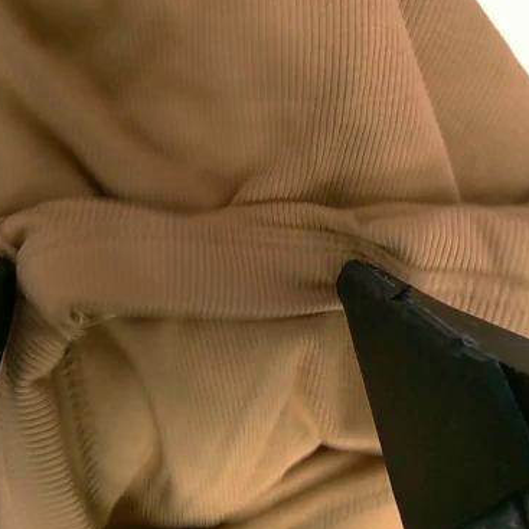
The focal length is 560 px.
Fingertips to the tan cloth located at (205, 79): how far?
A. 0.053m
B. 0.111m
A. 0.053m

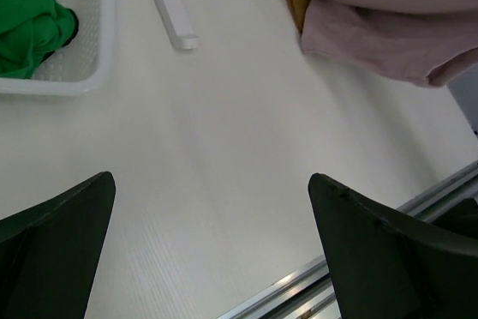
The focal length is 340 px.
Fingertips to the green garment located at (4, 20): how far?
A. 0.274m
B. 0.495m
A. 0.274m

